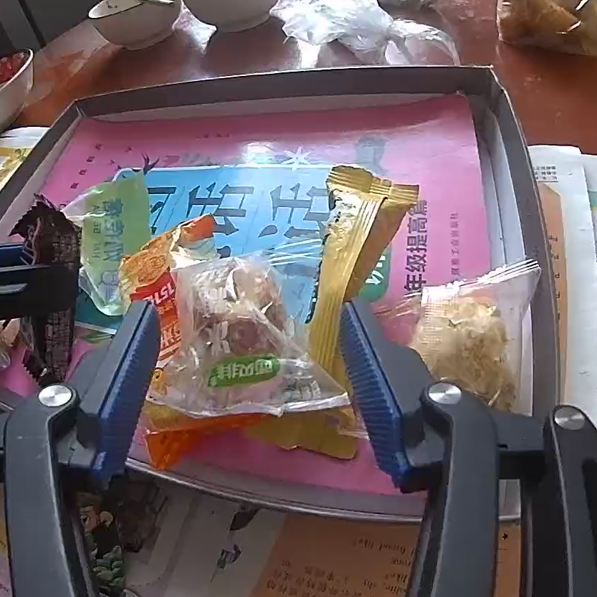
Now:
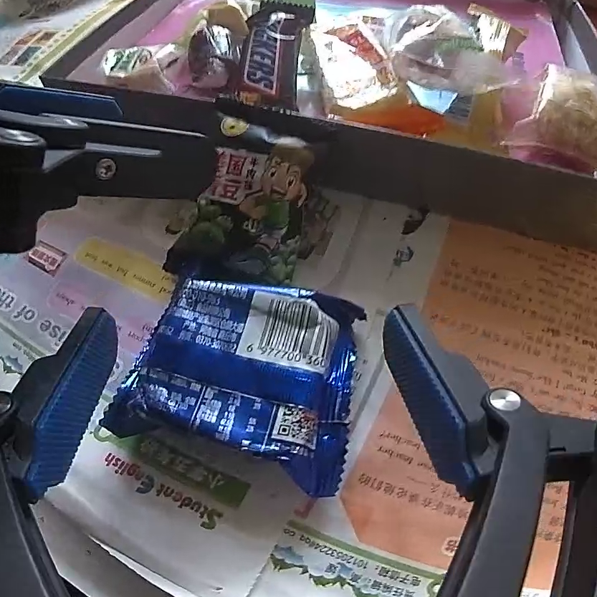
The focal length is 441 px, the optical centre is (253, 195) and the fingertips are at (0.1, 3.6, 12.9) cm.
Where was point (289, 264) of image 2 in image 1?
[114, 568]
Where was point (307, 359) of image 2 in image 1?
out of view
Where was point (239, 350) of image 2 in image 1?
out of view
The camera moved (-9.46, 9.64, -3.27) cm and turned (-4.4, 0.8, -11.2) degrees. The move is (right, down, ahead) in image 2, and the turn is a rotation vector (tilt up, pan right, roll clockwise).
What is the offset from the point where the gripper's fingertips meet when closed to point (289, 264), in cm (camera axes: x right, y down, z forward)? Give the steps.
Match in image 1: (114, 568)
Lens distortion: too large to triangulate
Depth ≈ 16.0 cm
Right of the camera = (x - centre x) · depth / focal length = (289 - 253) · 16.0 / 441 = 1.3 cm
Down from the camera = (y - centre y) · depth / focal length = (264 - 195) · 16.0 / 441 = 2.5 cm
From the fingertips = (right, down, depth) - fingertips = (1.3, 2.5, 16.0) - (0.1, 3.6, 12.9) = (1.2, -1.1, 3.1) cm
Between the fingers? no
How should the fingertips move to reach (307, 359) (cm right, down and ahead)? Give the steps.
Match in image 1: out of view, so can't triangulate
Depth ≈ 11.8 cm
Right of the camera ≈ 1.5 cm
Down from the camera ≈ 4.6 cm
From the fingertips = (right, down, depth) - fingertips = (1.5, 4.6, 11.8) - (0.1, 3.6, 12.9) = (1.4, 1.0, -1.1) cm
Between the fingers? yes
